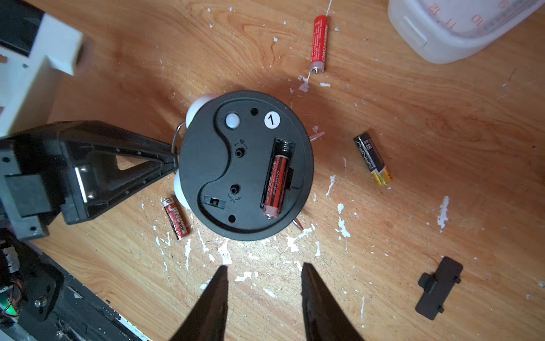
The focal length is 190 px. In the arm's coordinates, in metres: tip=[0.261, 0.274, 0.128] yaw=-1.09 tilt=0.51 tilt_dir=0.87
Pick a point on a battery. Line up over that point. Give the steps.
Battery: at (275, 184)
Going straight down, the gripper lands at: (283, 234)
Offset right in the picture ≈ -0.006 m
Offset up in the picture ≈ 0.038 m
Picture right, in the arm's axes = (cos(yaw), sin(yaw)) = (cos(-1.09), sin(-1.09)) = (0.462, -0.887)
Picture up, in the arm's axes = (-sin(yaw), cos(yaw)) = (0.887, 0.462)
Move = offset right × picture right + offset up × picture up = -0.006 × (0.462, -0.887) + 0.038 × (0.887, 0.462) = (0.031, 0.023) m
New position = tip + move = (0.261, 0.274) + (0.031, 0.023) = (0.292, 0.297) m
Distance to move = √(0.031² + 0.023²) = 0.039 m
Lined up before moving (within 0.02 m)? 0.039 ≥ 0.02, so no
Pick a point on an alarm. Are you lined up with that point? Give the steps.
Alarm: at (236, 165)
Going straight down, the gripper lands at: (283, 234)
Offset right in the picture ≈ -0.042 m
Offset up in the picture ≈ 0.052 m
Picture right, in the arm's axes = (cos(yaw), sin(yaw)) = (cos(-1.09), sin(-1.09)) = (0.462, -0.887)
Picture up, in the arm's axes = (-sin(yaw), cos(yaw)) = (0.887, 0.462)
Move = offset right × picture right + offset up × picture up = -0.042 × (0.462, -0.887) + 0.052 × (0.887, 0.462) = (0.027, 0.061) m
New position = tip + move = (0.261, 0.274) + (0.027, 0.061) = (0.288, 0.335) m
Distance to move = √(0.027² + 0.061²) = 0.067 m
Lined up (within 0.02 m)? 0.067 ≥ 0.02, so no
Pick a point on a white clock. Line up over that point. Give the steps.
White clock: at (456, 26)
Going straight down, the gripper lands at: (283, 234)
Offset right in the picture ≈ 0.133 m
Offset up in the picture ≈ 0.155 m
Picture right, in the arm's axes = (cos(yaw), sin(yaw)) = (cos(-1.09), sin(-1.09)) = (0.462, -0.887)
Picture up, in the arm's axes = (-sin(yaw), cos(yaw)) = (0.887, 0.462)
Move = offset right × picture right + offset up × picture up = 0.133 × (0.462, -0.887) + 0.155 × (0.887, 0.462) = (0.199, -0.046) m
New position = tip + move = (0.261, 0.274) + (0.199, -0.046) = (0.460, 0.228) m
Distance to move = √(0.199² + (-0.046)²) = 0.204 m
Lined up before moving (within 0.02 m)? 0.204 ≥ 0.02, so no
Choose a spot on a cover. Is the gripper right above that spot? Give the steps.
Cover: at (439, 289)
Going straight down, the gripper lands at: (283, 234)
Offset right in the picture ≈ 0.141 m
Offset up in the picture ≈ -0.054 m
Picture right, in the arm's axes = (cos(yaw), sin(yaw)) = (cos(-1.09), sin(-1.09)) = (0.462, -0.887)
Picture up, in the arm's axes = (-sin(yaw), cos(yaw)) = (0.887, 0.462)
Move = offset right × picture right + offset up × picture up = 0.141 × (0.462, -0.887) + (-0.054) × (0.887, 0.462) = (0.017, -0.150) m
New position = tip + move = (0.261, 0.274) + (0.017, -0.150) = (0.278, 0.124) m
Distance to move = √(0.017² + (-0.150)²) = 0.151 m
Lined up (within 0.02 m)? 0.151 ≥ 0.02, so no
